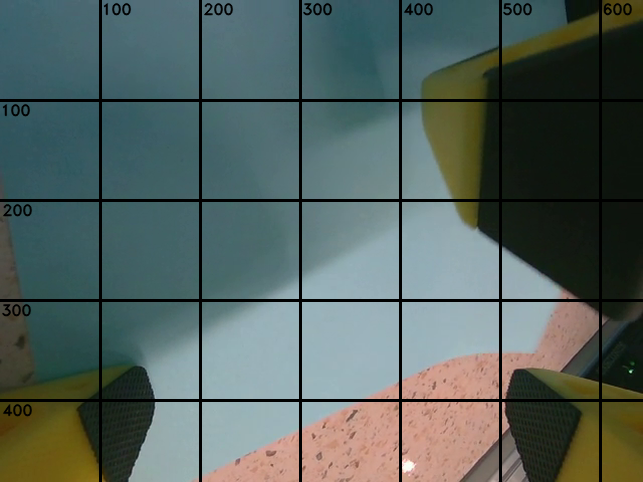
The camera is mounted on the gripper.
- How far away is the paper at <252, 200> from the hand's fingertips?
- Approx. 49 mm
